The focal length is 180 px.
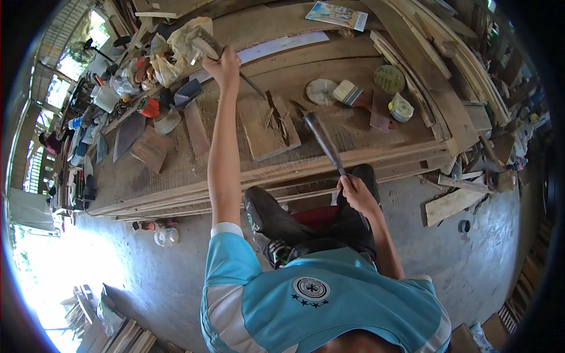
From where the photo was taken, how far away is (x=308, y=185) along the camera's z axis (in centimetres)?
76.8

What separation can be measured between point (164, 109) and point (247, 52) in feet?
1.242

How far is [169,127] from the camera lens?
52.2 centimetres

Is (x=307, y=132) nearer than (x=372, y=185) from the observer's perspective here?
Yes

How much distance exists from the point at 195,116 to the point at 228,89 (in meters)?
0.272

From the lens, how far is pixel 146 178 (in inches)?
20.43

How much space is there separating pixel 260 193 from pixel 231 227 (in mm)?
343

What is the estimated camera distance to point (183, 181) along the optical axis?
0.477 metres

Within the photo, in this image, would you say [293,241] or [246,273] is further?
[293,241]

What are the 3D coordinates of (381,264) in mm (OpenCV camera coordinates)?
(218, 183, 319)

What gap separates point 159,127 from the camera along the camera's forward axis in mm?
513

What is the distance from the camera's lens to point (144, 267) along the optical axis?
1216 millimetres

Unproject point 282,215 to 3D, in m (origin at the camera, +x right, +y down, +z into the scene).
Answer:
(0.007, 0.110, 0.551)

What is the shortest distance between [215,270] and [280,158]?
0.294 m

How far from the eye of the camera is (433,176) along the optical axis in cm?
87.4

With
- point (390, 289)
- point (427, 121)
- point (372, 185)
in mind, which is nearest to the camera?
point (390, 289)

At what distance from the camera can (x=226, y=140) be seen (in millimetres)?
303

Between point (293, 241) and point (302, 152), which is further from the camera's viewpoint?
point (293, 241)

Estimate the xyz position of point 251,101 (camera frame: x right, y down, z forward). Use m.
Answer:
(-0.075, -0.201, 0.433)

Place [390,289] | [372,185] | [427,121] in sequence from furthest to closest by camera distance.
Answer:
[372,185] → [427,121] → [390,289]

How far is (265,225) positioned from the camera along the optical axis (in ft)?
1.726

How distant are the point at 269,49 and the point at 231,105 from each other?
0.349 meters

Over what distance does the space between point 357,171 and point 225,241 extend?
46.9 cm
